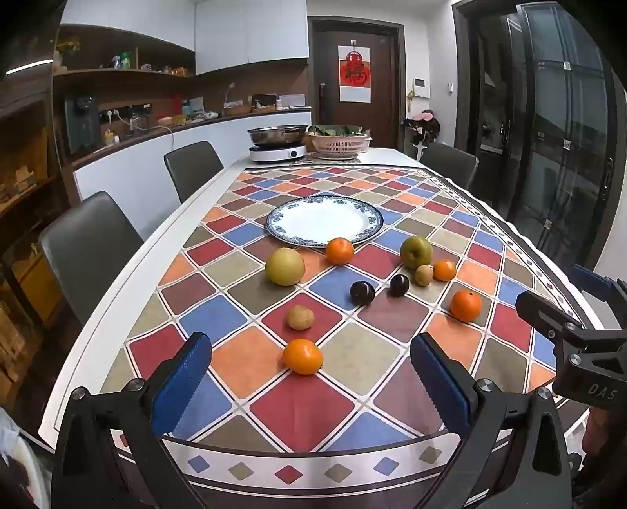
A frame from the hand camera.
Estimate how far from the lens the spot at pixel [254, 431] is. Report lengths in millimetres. 162 mm.
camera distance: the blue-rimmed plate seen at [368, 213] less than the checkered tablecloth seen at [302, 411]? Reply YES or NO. NO.
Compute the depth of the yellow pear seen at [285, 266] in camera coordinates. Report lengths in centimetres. 28.8 cm.
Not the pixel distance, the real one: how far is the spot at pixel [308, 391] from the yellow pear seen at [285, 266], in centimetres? 14.8 cm.
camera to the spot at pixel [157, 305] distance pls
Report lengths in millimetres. 285 mm.
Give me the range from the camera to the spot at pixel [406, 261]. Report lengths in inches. 12.5 in.
